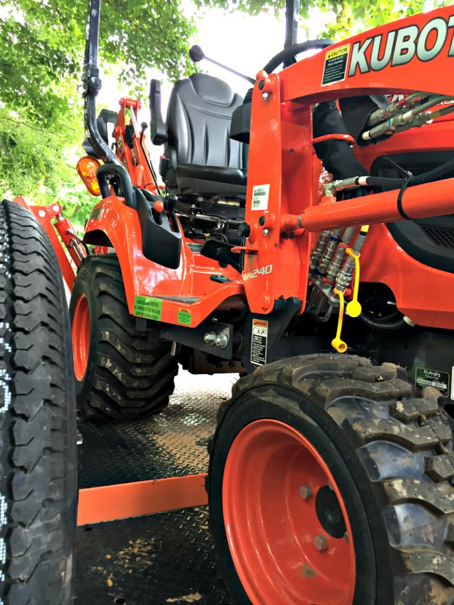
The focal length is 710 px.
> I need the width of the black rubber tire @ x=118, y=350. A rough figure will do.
30 cm
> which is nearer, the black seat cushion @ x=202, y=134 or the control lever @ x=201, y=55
the control lever
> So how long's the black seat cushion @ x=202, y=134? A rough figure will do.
55 cm
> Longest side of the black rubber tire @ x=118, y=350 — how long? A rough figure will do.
62 cm
